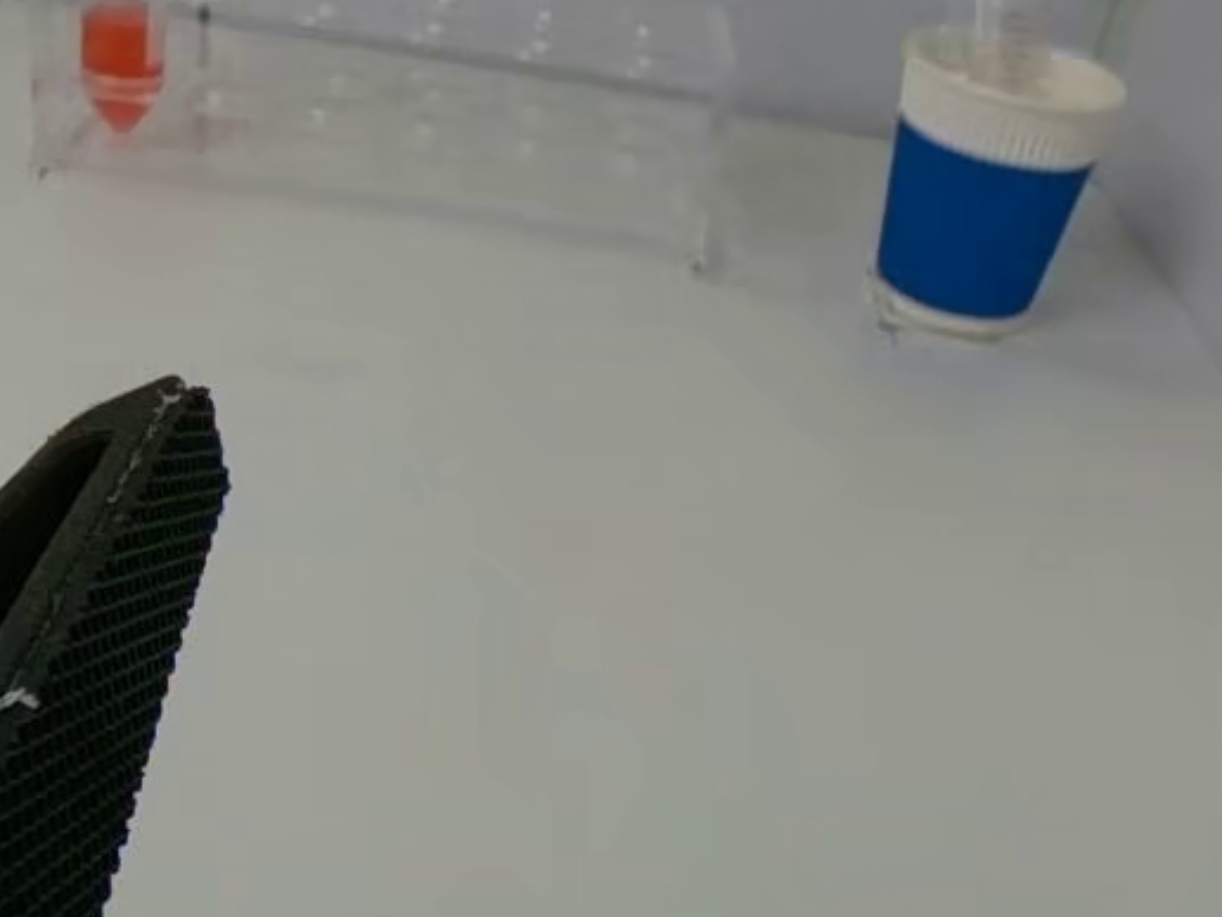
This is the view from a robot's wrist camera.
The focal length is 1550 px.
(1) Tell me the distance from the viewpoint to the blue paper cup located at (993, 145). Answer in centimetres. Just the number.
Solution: 50.3
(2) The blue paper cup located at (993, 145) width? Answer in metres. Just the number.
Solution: 0.062
